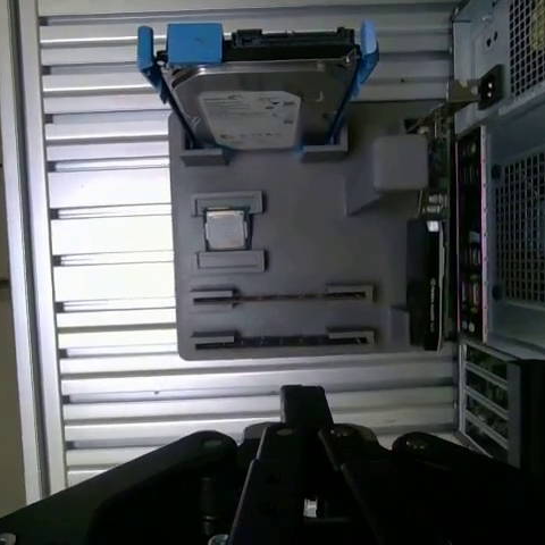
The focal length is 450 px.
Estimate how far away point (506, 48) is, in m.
0.31
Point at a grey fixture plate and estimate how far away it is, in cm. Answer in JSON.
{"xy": [293, 244], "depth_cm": 36.8}
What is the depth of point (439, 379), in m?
0.38
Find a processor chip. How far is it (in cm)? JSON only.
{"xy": [225, 229], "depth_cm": 35.9}
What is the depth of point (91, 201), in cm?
37.2
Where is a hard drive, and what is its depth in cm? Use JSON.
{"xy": [253, 102], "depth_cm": 26.2}
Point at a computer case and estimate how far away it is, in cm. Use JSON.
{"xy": [543, 227], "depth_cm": 25.6}
